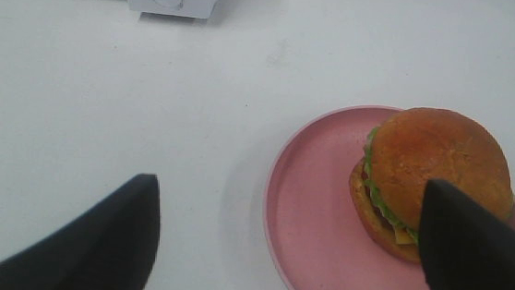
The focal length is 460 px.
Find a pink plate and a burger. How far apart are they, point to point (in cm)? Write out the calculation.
Pink plate: at (347, 282), depth ≈ 34.4 cm
Burger: at (423, 143), depth ≈ 32.3 cm
Gap in the image plane ≈ 11.7 cm
Depth gap = 34.4 − 32.3 = 2.1 cm
Total distance = √(gap in the image plane² + depth gap²) = √(11.7² + 2.1²) = 11.9 cm
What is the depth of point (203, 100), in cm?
46.4
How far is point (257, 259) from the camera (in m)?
0.359
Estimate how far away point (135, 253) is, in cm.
9.9
